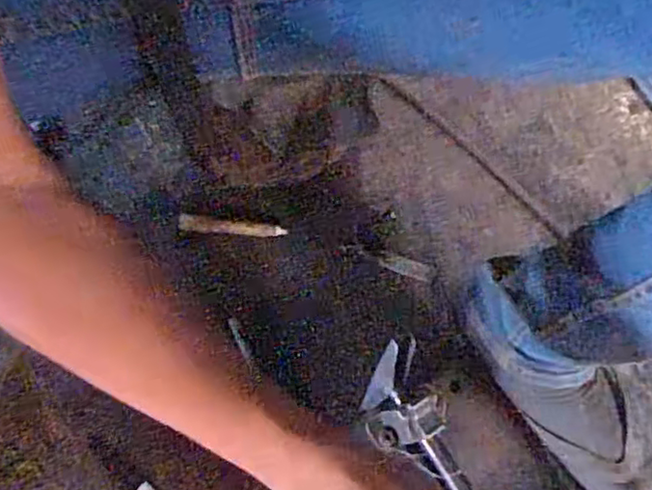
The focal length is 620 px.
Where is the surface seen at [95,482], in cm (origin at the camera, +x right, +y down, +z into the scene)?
(-21.8, 22.6, 55.3)

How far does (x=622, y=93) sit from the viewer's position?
0.82 meters

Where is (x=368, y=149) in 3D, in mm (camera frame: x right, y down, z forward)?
(47, -108, 739)

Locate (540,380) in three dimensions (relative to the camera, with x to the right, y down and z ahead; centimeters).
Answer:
(17.8, 11.5, 53.7)

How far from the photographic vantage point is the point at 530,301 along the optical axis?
0.50 metres

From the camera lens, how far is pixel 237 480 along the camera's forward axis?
0.62 metres

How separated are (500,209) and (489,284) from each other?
0.22 metres

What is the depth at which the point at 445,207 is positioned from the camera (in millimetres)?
746

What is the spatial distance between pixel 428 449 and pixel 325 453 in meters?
0.26

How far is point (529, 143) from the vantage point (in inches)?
30.60

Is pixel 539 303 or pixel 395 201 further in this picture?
pixel 395 201

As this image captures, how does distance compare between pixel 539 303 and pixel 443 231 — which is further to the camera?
pixel 443 231

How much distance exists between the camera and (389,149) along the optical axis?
0.74 metres

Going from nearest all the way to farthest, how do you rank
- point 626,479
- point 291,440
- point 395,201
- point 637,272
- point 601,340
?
point 291,440 → point 637,272 → point 601,340 → point 626,479 → point 395,201

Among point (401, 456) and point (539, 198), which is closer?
point (401, 456)

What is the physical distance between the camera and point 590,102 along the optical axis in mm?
813

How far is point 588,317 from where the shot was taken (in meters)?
0.45

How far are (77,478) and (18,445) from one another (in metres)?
0.06

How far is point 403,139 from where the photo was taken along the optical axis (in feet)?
2.47

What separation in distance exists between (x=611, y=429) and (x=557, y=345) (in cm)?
13.8

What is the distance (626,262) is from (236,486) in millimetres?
417

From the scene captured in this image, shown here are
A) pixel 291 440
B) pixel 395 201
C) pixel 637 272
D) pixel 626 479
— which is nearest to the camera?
pixel 291 440

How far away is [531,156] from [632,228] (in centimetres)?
36.5
